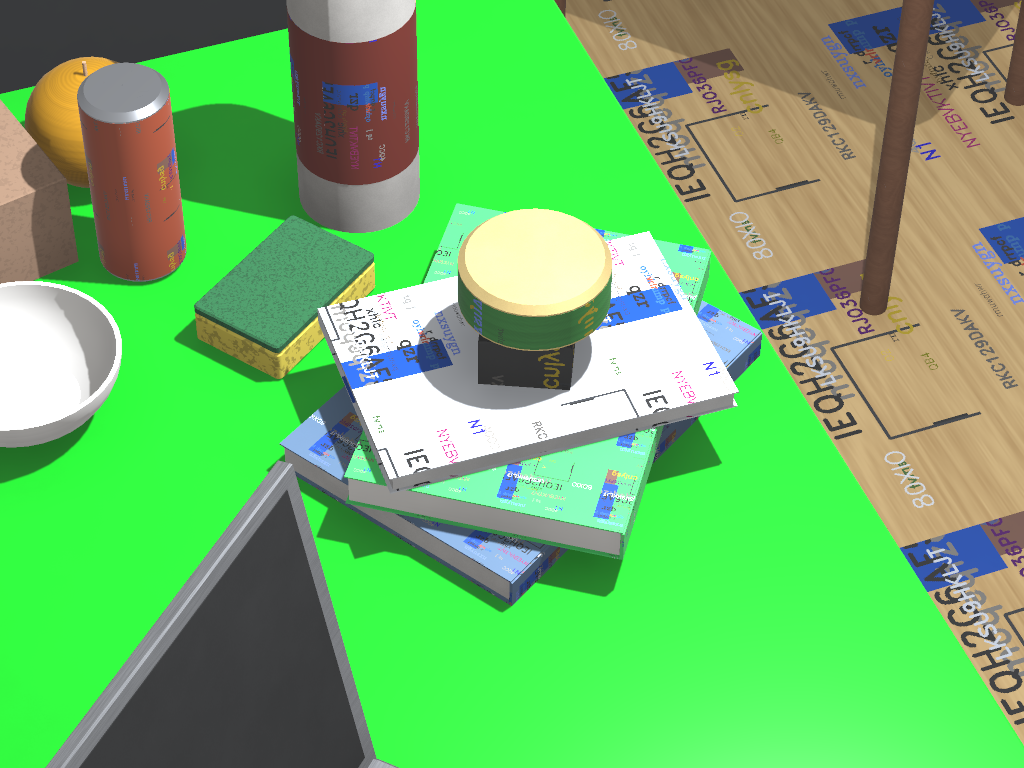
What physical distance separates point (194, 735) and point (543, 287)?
360 mm

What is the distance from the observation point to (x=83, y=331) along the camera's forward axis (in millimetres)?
1553

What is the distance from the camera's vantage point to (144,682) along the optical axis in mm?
1143

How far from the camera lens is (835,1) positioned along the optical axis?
304.4 centimetres

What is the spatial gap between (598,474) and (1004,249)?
140.1 cm

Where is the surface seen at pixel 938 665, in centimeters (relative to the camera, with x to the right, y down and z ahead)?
(22.7, 15.0, 141.4)

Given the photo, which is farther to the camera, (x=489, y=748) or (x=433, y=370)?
(x=433, y=370)

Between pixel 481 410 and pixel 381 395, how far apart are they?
57mm

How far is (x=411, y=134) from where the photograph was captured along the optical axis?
161.4cm

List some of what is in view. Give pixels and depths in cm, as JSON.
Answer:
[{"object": "can", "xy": [534, 279], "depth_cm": 143.9}, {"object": "sponge", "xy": [283, 295], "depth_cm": 156.5}]

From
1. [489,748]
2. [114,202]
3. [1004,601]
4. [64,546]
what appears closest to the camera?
[489,748]

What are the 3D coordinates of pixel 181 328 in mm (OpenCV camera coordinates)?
(-197, -33, 1585)

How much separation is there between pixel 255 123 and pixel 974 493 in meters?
1.045

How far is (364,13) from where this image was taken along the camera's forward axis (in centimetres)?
152.2

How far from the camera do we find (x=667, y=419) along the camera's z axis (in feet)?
4.842

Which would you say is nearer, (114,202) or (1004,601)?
(114,202)

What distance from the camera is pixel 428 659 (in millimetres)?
1414

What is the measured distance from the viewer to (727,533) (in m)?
1.477
